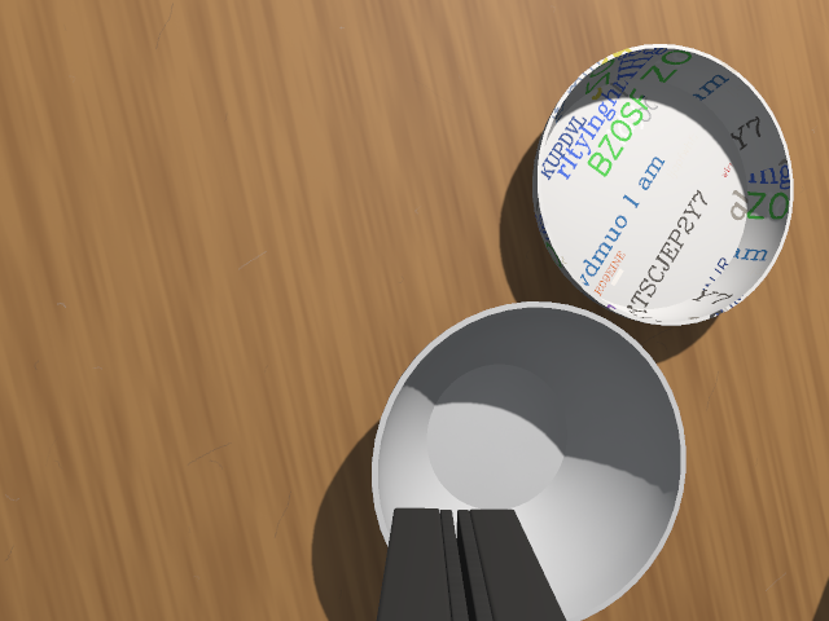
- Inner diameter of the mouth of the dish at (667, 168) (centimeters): 10.8 centimetres
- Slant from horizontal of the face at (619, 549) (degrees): 70°
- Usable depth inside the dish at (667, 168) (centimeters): 1.6 centimetres
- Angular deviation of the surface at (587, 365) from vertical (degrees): 35°
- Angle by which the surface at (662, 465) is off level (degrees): 73°
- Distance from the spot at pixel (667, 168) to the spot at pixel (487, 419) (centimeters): 13.2 centimetres
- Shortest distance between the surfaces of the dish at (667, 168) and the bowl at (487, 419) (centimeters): 1.7 centimetres
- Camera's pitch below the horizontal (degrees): 81°
